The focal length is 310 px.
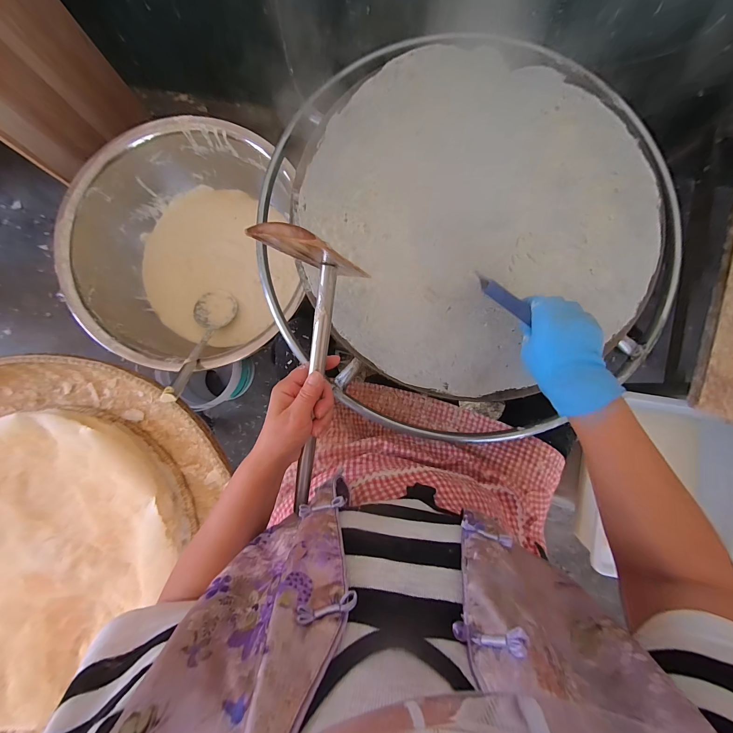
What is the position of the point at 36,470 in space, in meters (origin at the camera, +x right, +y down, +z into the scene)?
(-0.637, 0.200, 0.597)

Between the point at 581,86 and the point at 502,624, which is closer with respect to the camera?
the point at 502,624

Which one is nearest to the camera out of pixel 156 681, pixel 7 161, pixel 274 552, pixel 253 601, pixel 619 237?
pixel 156 681

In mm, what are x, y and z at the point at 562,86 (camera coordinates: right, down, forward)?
(323, -463, 510)

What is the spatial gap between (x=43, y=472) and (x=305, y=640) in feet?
2.352

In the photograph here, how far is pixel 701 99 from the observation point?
819mm

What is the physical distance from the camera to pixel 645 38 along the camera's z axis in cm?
75.1

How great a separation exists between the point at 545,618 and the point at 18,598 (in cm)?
89.8

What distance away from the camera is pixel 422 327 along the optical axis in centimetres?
48.3

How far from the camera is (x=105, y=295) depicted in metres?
0.727

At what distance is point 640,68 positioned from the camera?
833mm

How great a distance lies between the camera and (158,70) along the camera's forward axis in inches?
40.81

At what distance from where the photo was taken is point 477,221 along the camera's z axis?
492mm

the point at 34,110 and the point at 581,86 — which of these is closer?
the point at 581,86

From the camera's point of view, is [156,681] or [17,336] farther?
[17,336]

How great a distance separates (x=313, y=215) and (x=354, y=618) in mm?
508

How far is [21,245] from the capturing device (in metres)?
1.090

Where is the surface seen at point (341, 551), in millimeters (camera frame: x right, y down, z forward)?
(-21, 150, 251)

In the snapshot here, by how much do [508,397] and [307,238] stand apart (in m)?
0.398

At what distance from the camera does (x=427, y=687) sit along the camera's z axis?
171 millimetres

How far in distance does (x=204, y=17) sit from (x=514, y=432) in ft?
4.326

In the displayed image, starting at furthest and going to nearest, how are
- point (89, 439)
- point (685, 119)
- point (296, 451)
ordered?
point (685, 119), point (89, 439), point (296, 451)

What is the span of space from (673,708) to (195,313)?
3.088 feet
